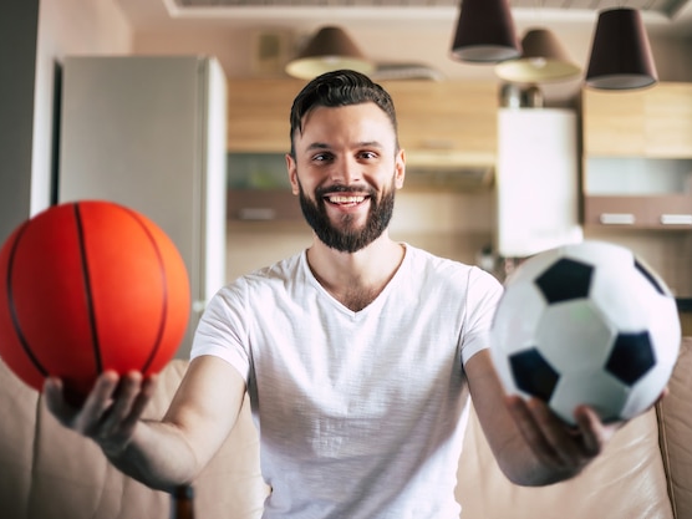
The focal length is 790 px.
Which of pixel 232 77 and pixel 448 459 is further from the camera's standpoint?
pixel 232 77

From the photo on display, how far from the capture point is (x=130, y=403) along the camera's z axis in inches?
34.9

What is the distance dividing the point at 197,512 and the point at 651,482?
974mm

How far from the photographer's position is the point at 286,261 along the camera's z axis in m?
1.64

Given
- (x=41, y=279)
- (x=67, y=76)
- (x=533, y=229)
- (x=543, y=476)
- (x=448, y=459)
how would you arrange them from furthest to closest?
1. (x=533, y=229)
2. (x=67, y=76)
3. (x=448, y=459)
4. (x=543, y=476)
5. (x=41, y=279)

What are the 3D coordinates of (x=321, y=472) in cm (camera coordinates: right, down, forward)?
(-4, 38, 142)

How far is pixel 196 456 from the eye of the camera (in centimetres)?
119

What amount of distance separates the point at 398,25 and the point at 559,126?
1.31m

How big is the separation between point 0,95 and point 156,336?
326 centimetres

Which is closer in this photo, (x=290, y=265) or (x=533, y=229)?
(x=290, y=265)

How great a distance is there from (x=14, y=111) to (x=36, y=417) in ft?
8.00

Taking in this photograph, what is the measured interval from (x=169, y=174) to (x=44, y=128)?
2.11ft

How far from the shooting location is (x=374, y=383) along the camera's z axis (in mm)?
1448

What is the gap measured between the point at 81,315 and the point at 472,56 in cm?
282

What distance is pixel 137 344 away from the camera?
902mm

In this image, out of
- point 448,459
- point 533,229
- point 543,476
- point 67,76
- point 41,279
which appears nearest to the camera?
point 41,279

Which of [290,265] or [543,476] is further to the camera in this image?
[290,265]

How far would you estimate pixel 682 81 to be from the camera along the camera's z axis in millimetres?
5644

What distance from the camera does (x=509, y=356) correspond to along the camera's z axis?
100cm

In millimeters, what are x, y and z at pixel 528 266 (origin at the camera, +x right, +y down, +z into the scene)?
(243, 10, 1056)

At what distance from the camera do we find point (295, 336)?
150 centimetres

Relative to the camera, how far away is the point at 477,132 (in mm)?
5223

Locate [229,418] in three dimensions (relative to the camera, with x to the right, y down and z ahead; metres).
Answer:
(-0.20, 0.27, 1.36)
